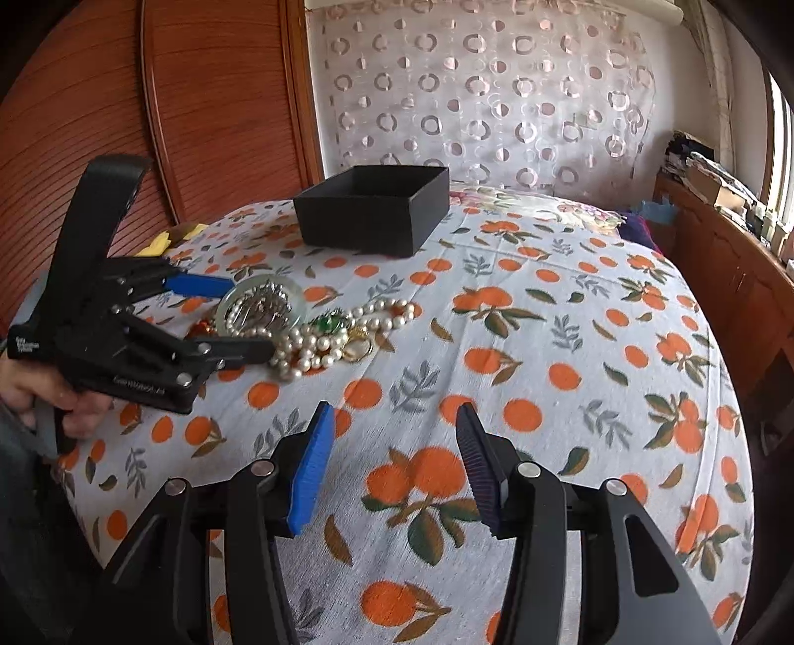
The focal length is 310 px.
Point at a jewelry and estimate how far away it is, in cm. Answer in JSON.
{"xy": [318, 343], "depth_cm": 17.7}
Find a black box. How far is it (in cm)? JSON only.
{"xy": [370, 209], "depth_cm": 24.9}
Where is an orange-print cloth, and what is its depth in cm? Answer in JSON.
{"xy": [580, 346], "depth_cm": 17.7}
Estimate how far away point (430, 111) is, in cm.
165.1
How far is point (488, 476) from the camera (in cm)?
7.8
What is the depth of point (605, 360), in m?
0.165
